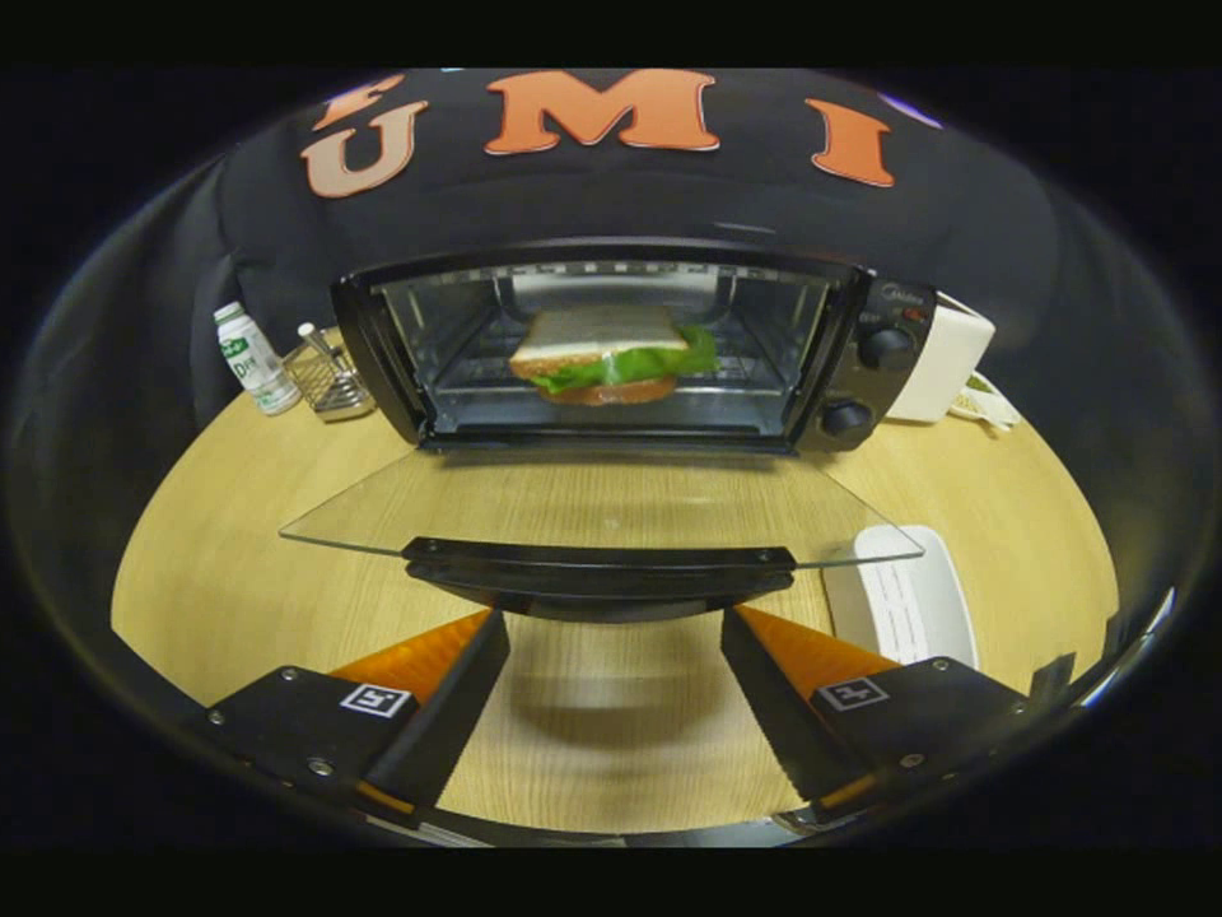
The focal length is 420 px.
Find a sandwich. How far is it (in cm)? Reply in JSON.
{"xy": [605, 354], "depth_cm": 24.6}
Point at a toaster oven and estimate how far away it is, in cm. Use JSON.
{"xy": [814, 322], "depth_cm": 22.0}
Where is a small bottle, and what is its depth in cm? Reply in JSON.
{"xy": [265, 383], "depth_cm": 39.6}
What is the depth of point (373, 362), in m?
0.245
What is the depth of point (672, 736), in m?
0.183
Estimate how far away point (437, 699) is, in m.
0.084
